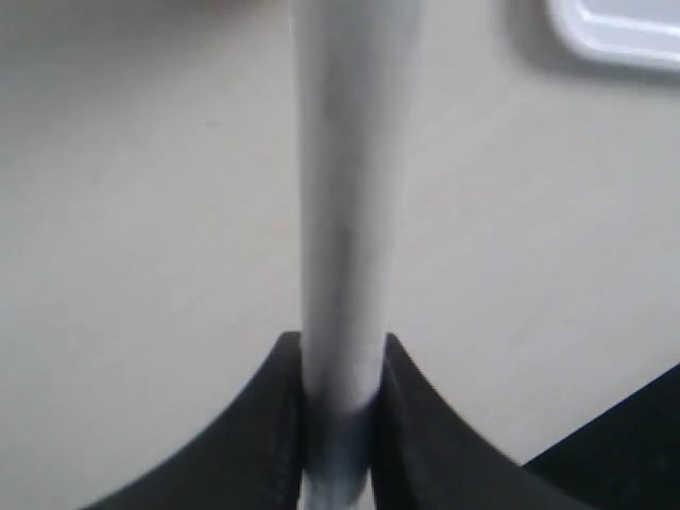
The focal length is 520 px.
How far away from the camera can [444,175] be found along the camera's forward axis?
22.2 centimetres

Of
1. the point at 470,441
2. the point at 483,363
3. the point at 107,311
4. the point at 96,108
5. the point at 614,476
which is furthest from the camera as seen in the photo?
the point at 614,476

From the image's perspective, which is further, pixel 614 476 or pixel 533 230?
pixel 614 476

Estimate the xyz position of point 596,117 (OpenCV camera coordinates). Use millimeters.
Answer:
(110, -49, 225)

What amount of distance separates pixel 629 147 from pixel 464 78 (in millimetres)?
84

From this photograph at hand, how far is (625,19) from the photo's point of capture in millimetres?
212

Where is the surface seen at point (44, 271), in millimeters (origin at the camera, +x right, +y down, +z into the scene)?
(-114, 16, 205)

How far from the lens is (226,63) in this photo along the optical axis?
0.638 feet

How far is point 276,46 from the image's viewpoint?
0.641 ft

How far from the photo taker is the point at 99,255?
20.7 centimetres

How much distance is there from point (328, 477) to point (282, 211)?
0.131 meters

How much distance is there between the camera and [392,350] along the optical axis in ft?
0.348

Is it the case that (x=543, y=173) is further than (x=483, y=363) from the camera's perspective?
No

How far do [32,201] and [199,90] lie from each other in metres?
0.075

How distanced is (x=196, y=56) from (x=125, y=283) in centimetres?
9.3

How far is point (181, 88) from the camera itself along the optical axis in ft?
0.637

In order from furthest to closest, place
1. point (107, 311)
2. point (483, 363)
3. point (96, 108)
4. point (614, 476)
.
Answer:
point (614, 476) > point (483, 363) > point (107, 311) > point (96, 108)

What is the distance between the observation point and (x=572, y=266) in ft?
0.811

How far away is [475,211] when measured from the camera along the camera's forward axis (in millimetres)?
229

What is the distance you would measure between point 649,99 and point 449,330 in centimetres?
13.3

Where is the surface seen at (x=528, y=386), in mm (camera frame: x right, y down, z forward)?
(97, 78, 267)

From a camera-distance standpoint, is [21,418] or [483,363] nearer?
[21,418]

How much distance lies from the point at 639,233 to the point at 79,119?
0.245 metres
